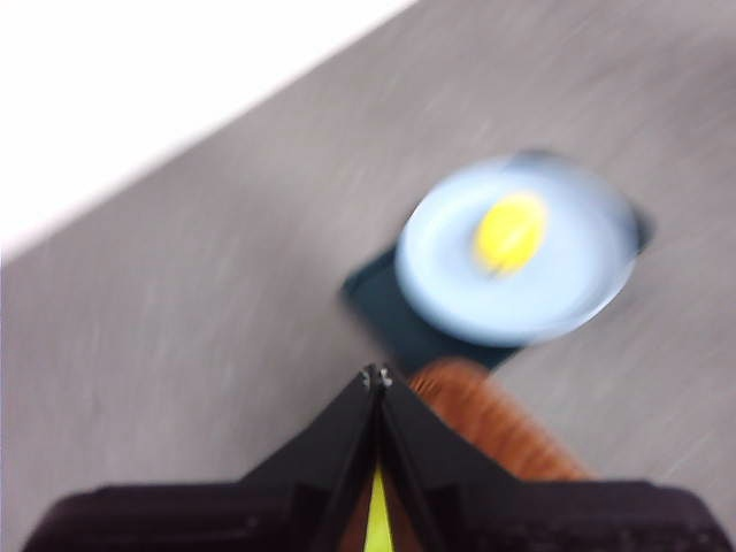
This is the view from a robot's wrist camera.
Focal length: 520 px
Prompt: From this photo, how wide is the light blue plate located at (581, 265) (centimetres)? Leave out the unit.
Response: 23

